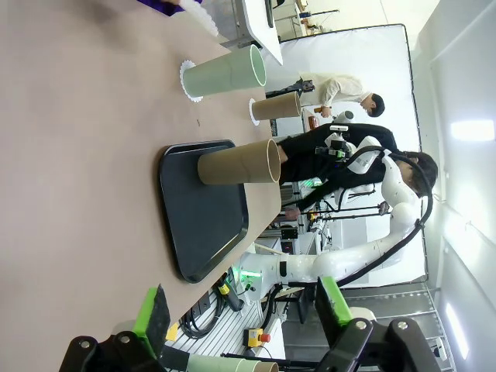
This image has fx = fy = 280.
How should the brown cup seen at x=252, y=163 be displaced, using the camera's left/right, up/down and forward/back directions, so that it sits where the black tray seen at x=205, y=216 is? left 9.8 cm; down 10.7 cm; forward 7.4 cm
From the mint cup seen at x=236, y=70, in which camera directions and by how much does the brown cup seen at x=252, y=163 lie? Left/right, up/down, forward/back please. right 2.9 cm; down 17.7 cm; forward 1.9 cm
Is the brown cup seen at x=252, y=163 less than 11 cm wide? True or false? true
